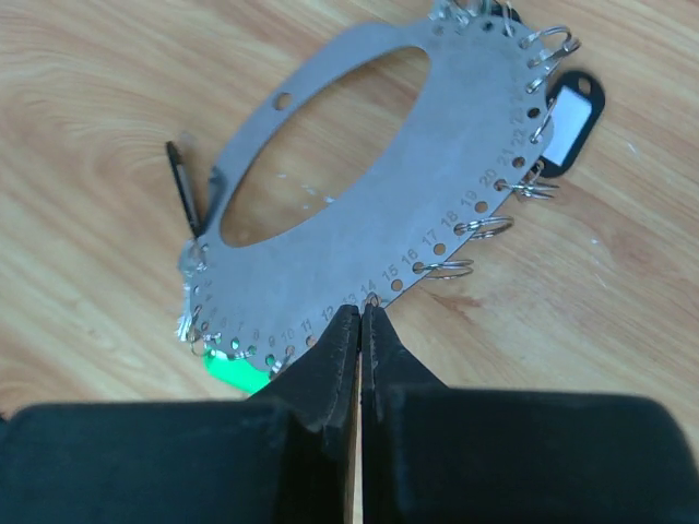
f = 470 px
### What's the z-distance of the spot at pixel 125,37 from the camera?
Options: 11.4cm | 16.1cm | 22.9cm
22.9cm

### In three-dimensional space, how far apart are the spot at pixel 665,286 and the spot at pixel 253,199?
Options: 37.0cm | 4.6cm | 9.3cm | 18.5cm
18.5cm

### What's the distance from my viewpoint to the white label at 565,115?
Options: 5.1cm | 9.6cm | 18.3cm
18.3cm

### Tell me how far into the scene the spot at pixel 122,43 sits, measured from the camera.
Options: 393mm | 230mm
230mm

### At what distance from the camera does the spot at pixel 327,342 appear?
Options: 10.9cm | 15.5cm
10.9cm

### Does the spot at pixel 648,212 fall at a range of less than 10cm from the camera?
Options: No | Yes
No

